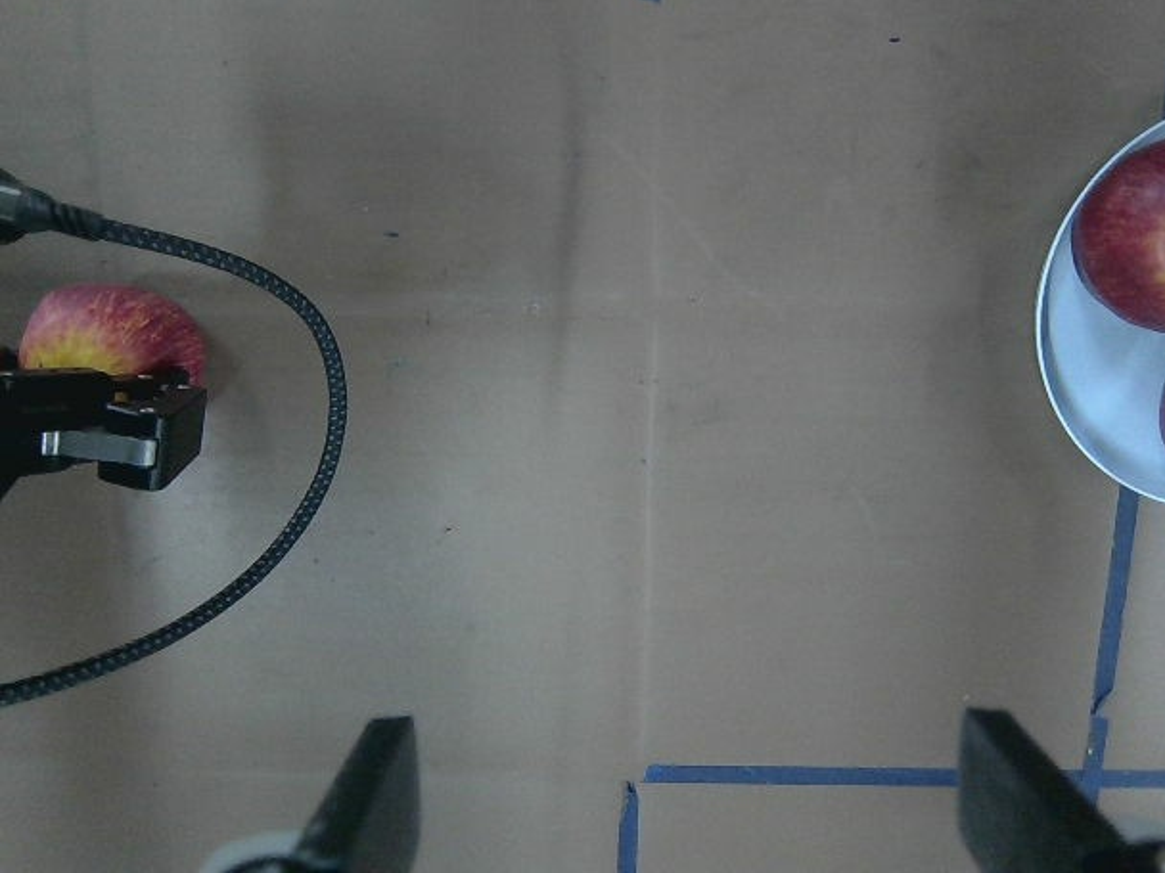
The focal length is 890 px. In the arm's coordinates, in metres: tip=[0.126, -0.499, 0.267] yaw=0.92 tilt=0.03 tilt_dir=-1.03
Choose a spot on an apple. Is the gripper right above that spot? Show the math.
Apple: pixel (1152, 221)
Going straight down, the gripper lands at: (650, 467)
Gap right in the picture ≈ 0.191 m
Gap up in the picture ≈ 0.108 m
Picture right, in the arm's axes = (cos(yaw), sin(yaw)) = (cos(0.92), sin(0.92)) = (0.606, 0.796)
Picture up, in the arm's axes = (-sin(yaw), cos(yaw)) = (-0.796, 0.606)
Move = gap right · picture right + gap up · picture up = 0.191 · (0.606, 0.796) + 0.108 · (-0.796, 0.606) = (0.030, 0.217) m
Target = tip + move = (0.126, -0.499) + (0.030, 0.217) = (0.156, -0.282) m
Length of the move = √(0.030² + 0.217²) = 0.219 m
Lined up (within 0.02 m)? 0.219 ≥ 0.02, so no
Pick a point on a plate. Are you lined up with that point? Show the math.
Plate: pixel (1104, 366)
Going straight down, the gripper lands at: (650, 467)
Gap right in the picture ≈ 0.211 m
Gap up in the picture ≈ 0.046 m
Picture right, in the arm's axes = (cos(yaw), sin(yaw)) = (cos(0.92), sin(0.92)) = (0.606, 0.796)
Picture up, in the arm's axes = (-sin(yaw), cos(yaw)) = (-0.796, 0.606)
Move = gap right · picture right + gap up · picture up = 0.211 · (0.606, 0.796) + 0.046 · (-0.796, 0.606) = (0.091, 0.196) m
Target = tip + move = (0.126, -0.499) + (0.091, 0.196) = (0.217, -0.303) m
Length of the move = √(0.091² + 0.196²) = 0.216 m
Lined up (within 0.02 m)? 0.216 ≥ 0.02, so no
